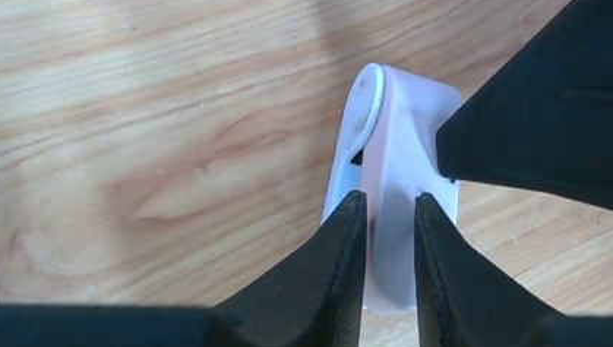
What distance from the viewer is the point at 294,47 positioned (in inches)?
7.35

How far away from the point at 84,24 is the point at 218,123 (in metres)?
0.043

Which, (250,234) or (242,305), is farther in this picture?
(250,234)

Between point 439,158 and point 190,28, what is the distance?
0.079 m

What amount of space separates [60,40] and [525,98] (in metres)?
0.118

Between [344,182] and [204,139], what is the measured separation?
0.132ft

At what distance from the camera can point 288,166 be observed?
0.183 m

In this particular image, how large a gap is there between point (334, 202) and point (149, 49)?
0.214 ft

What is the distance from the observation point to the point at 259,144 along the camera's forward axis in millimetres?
181

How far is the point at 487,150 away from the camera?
0.142 metres

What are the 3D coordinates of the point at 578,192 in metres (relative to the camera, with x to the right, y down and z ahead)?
(0.058, 0.004, 0.129)

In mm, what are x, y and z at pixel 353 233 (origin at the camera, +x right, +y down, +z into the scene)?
(9, 11, 116)

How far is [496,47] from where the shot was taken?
20.5 cm

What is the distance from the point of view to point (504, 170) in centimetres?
14.2

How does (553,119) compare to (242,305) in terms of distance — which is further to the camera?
(553,119)

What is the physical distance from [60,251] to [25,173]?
0.069ft

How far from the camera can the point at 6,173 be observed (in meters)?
0.165

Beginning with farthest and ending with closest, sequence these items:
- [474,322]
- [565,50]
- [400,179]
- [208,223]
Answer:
[208,223] > [400,179] > [565,50] > [474,322]

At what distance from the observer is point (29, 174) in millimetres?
166

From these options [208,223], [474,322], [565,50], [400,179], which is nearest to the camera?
[474,322]

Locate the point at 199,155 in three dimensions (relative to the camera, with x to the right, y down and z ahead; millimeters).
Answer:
(-28, -5, 177)

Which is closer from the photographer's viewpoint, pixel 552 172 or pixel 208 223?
pixel 552 172

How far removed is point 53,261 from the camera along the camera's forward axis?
6.54 inches
